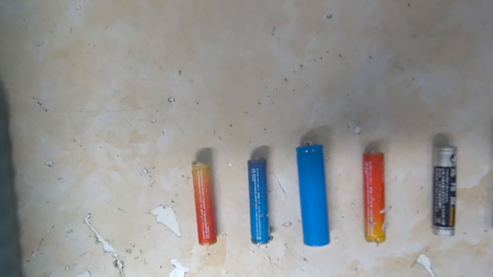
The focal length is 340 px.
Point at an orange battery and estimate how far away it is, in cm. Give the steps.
Location: (202, 169)
Edges: (201, 162), (207, 245)
Span in pixels = sqrt((207 - 201)**2 + (245 - 162)**2) = 83 px
Actual span ~ 4.2 cm
Distance from the camera = focal length * actual span / span in pixels = 340 * 4.2 / 83 = 17.2 cm
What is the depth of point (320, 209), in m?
0.173
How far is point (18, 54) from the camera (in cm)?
19.5
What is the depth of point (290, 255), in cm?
18.8
